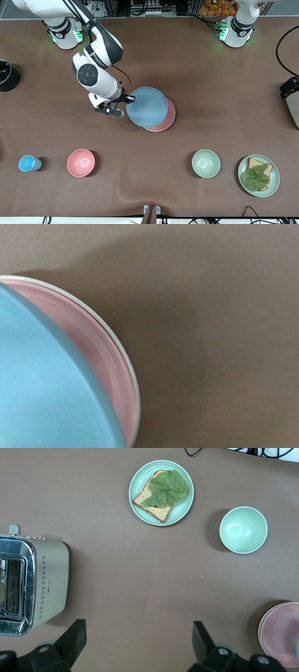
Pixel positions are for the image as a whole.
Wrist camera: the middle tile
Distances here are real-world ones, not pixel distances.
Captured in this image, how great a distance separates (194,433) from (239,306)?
0.369 ft

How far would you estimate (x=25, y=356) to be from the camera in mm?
175

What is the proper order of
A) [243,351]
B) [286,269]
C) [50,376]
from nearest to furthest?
1. [50,376]
2. [286,269]
3. [243,351]

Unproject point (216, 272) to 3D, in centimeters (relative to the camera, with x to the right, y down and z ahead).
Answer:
(4.9, -4.6, 26.9)

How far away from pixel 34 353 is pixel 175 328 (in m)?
0.135

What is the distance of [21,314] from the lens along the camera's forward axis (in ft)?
0.547

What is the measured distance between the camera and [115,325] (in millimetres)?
292

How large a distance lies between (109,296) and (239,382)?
122 mm

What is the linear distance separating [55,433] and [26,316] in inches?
2.37

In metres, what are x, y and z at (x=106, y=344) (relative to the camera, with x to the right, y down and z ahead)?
(-0.030, 0.007, 0.263)

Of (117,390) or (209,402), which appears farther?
(209,402)

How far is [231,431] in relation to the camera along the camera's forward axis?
0.979 ft

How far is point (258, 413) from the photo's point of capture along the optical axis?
11.42 inches

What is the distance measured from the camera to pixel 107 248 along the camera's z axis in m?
0.279

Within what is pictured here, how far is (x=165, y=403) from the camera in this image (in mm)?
303

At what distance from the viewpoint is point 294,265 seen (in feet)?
0.843

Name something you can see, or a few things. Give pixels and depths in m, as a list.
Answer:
- pink plate (107, 372): 0.268 m

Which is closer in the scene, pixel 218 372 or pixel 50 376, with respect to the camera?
pixel 50 376
